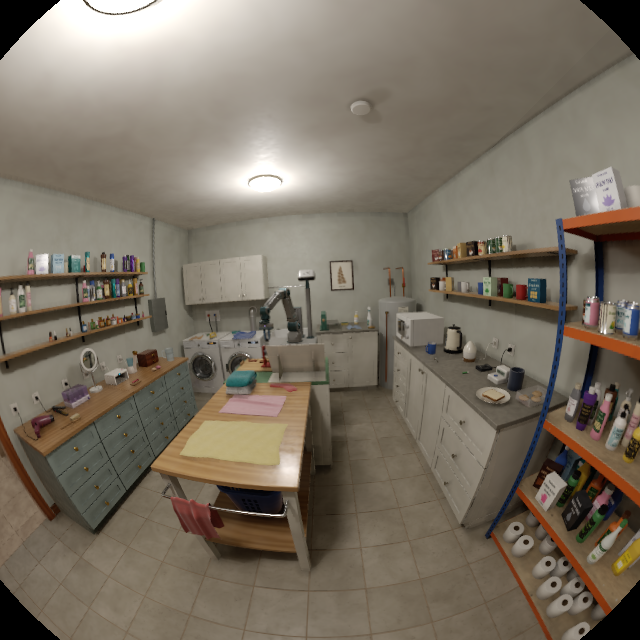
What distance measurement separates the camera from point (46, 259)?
1.019 m

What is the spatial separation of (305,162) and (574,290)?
7.103 ft

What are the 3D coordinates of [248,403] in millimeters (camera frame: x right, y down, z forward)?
(-432, 504, 1400)

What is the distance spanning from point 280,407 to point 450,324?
2059mm

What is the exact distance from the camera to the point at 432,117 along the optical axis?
3.553 feet

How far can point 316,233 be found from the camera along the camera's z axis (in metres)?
3.582

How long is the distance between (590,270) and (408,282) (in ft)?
9.808

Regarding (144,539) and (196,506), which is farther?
(144,539)

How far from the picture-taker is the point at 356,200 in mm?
2955

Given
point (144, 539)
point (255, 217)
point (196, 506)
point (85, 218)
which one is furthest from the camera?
point (255, 217)

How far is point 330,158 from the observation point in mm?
1775

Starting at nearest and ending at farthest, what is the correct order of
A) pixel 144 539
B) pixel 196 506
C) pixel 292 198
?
1. pixel 196 506
2. pixel 144 539
3. pixel 292 198

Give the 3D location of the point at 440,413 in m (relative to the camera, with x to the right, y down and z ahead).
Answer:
(0.843, 0.654, 1.513)

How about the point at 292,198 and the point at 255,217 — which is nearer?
the point at 292,198

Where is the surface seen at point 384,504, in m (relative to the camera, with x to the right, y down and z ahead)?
(0.462, 1.323, 1.397)

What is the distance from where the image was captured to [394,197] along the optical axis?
2.796 meters

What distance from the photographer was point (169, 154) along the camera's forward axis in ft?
4.264

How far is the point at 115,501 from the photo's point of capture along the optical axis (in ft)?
3.421

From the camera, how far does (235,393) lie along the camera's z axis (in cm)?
150.1

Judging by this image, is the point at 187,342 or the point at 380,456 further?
the point at 187,342

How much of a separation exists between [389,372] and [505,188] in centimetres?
268.7

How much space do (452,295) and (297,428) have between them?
6.998 feet

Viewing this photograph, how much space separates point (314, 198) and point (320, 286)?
4.379ft
